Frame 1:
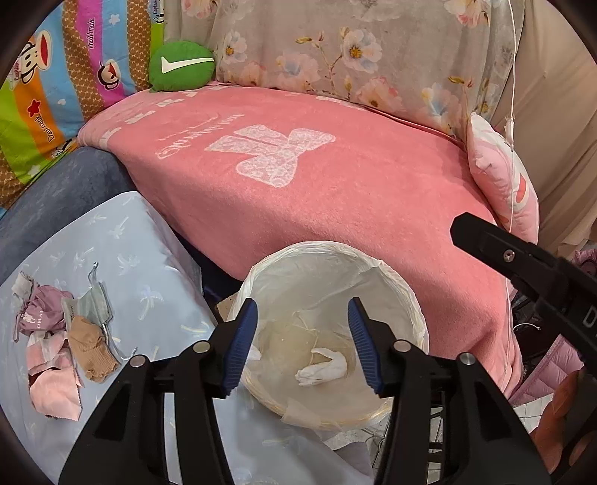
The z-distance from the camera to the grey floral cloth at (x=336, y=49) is 61.1 cm.
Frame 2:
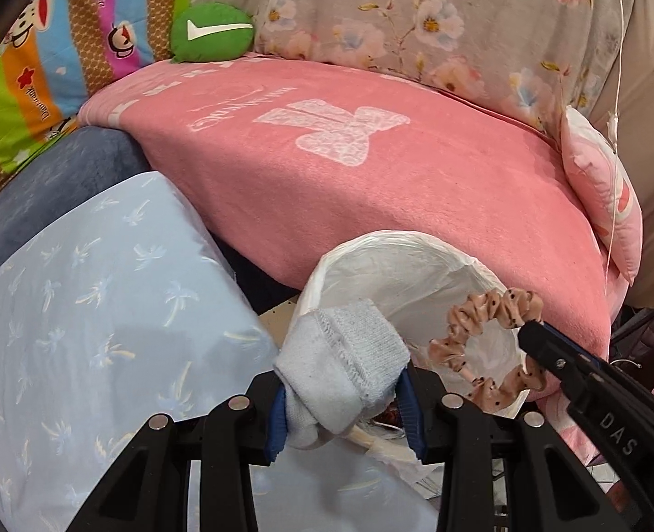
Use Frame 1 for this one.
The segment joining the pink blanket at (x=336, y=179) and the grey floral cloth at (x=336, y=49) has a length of 63.2 cm.
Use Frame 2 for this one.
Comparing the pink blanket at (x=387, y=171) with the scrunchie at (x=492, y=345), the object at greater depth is the pink blanket.
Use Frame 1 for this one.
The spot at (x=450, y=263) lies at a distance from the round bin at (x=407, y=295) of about 10.3 cm.
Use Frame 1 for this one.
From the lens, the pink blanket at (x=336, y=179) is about 41.1 cm away.
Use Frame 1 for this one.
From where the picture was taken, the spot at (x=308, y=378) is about 37.8 cm away.
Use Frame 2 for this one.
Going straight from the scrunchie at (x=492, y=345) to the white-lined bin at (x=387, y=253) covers 17.3 cm.
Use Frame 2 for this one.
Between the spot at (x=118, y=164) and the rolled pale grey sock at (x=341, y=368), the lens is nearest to the rolled pale grey sock at (x=341, y=368).
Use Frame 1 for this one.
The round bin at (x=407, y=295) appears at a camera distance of 29.5 cm.
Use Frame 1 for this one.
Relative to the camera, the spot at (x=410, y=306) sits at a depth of 28.6 cm.
